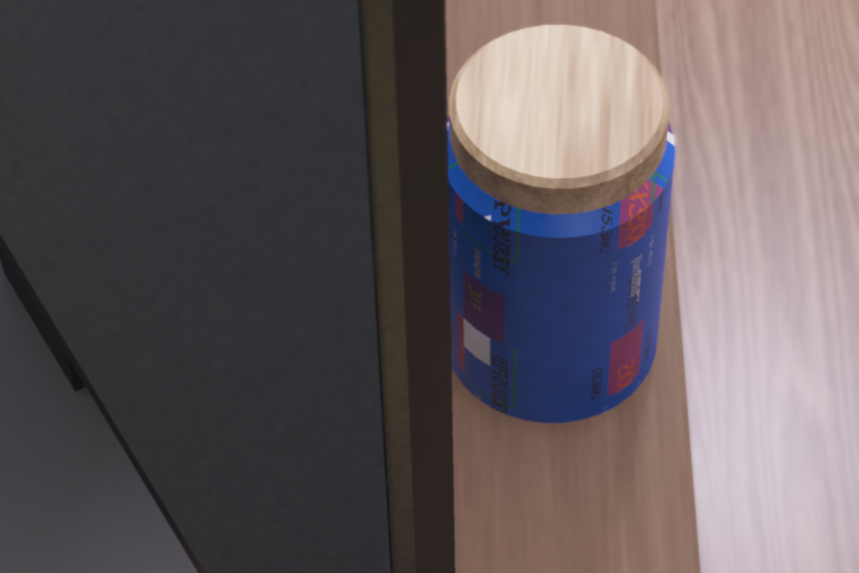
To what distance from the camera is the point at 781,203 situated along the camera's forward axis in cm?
165.5

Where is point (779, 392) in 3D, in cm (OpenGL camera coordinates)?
(22.6, -6.8, -155.8)

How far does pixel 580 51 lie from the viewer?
69.2 centimetres

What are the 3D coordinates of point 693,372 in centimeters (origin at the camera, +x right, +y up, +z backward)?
(17.1, -5.6, -156.8)

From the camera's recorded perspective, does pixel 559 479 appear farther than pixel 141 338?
Yes

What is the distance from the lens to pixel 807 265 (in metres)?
1.62

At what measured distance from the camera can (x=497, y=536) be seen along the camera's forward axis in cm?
73.0

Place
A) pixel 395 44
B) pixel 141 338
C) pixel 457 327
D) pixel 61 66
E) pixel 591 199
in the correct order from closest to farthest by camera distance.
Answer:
1. pixel 395 44
2. pixel 61 66
3. pixel 141 338
4. pixel 591 199
5. pixel 457 327

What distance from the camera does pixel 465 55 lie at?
2.797 feet

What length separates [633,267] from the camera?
700 millimetres

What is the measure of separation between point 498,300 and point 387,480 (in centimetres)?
29.1

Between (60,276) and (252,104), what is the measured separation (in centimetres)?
24.4

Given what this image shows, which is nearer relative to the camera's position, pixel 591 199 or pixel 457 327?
pixel 591 199

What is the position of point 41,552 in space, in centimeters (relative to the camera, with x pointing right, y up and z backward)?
(-11.5, -7.9, -71.6)

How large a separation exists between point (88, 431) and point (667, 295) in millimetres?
192

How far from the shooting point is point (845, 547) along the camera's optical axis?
4.874ft

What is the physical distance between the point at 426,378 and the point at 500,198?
0.964 feet

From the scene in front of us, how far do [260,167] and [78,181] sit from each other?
15.6 centimetres

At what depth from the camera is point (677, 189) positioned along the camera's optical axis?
1.66 metres

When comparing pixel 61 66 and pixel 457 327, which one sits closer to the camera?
pixel 61 66

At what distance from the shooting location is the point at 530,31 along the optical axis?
69.7cm

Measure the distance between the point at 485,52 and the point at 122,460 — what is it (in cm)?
16.8

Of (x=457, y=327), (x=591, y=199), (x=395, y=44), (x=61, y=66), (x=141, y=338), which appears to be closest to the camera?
(x=395, y=44)
